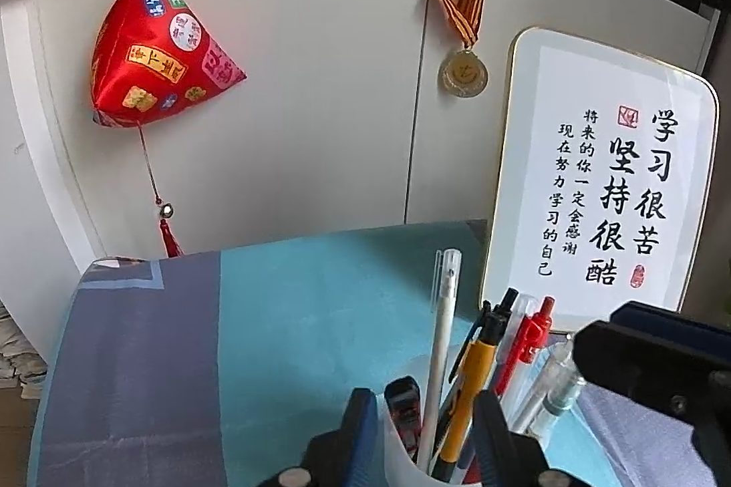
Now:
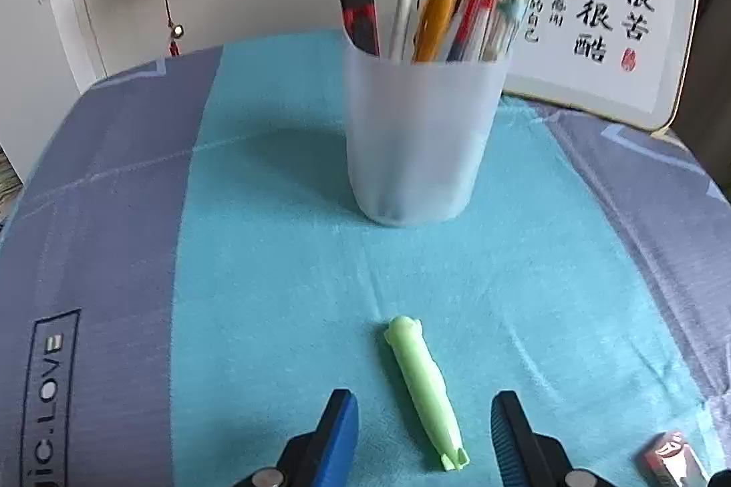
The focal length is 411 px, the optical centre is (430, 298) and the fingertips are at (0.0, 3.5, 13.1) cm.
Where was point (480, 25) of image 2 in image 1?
[519, 382]
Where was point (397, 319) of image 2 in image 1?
out of view
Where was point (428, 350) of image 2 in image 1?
out of view
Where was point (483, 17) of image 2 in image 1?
[522, 373]
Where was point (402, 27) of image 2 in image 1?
[438, 395]
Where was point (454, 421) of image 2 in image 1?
out of view
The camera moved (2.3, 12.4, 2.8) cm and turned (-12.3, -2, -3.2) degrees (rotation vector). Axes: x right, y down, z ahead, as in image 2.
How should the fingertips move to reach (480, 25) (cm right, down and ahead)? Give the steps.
In image 1: (519, 382)
Lens distortion: too large to triangulate
Estimated depth ≈ 15.1 cm
Right of the camera ≈ 2.2 cm
Down from the camera ≈ -12.0 cm
From the fingertips = (right, down, depth) - fingertips = (2.2, -12.0, 15.1) - (0.0, 3.5, 13.1) = (2.2, -15.5, 2.0) cm
Would closing now pinch that exact spot? no
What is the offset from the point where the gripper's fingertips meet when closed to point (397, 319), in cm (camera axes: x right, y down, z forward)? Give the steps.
In image 1: out of view, so can't triangulate
Estimated depth ≈ 17.0 cm
Right of the camera = (x - centre x) × depth / focal length = (397 - 430) × 17.0 / 411 = -1.4 cm
Down from the camera = (y - centre y) × depth / focal length = (319 - 298) × 17.0 / 411 = 0.9 cm
From the fingertips = (right, down, depth) - fingertips = (-1.4, 0.9, 17.0) - (0.0, 3.5, 13.1) = (-1.4, -2.6, 3.9) cm
Would closing now pinch that exact spot? no
